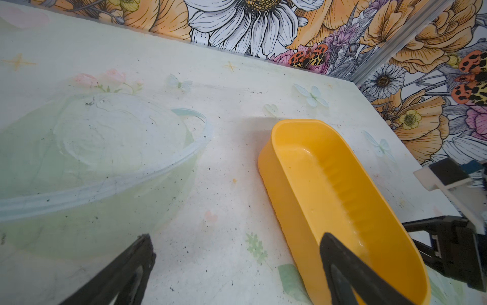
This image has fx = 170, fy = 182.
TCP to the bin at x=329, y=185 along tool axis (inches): 7.4
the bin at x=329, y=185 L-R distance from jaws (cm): right: 16.6
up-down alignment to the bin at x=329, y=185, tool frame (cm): down: 11.0
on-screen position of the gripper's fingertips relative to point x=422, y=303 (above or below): above
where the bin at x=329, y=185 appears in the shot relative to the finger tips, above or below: above
